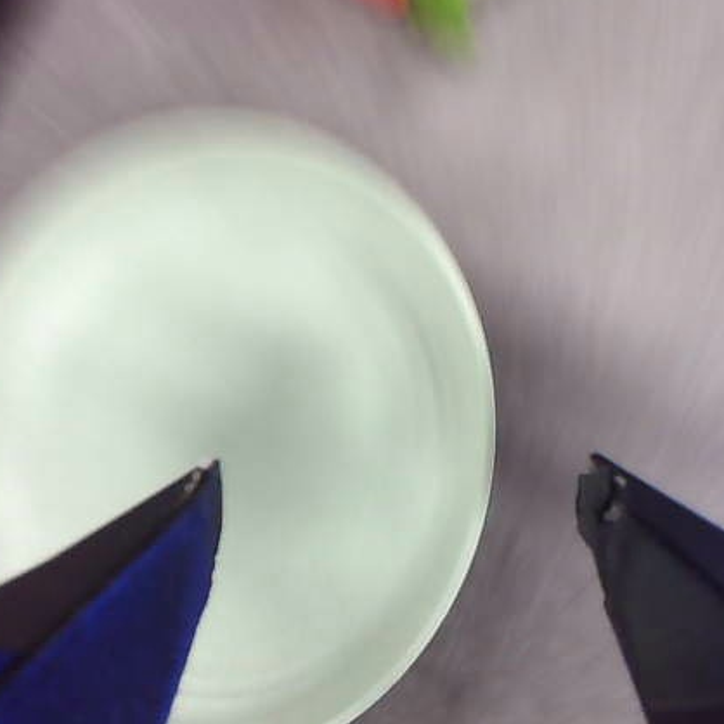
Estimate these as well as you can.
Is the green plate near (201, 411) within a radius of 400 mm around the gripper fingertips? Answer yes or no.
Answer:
Yes.
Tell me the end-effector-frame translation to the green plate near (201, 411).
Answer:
Left by 73 mm, down by 57 mm, forward by 140 mm.
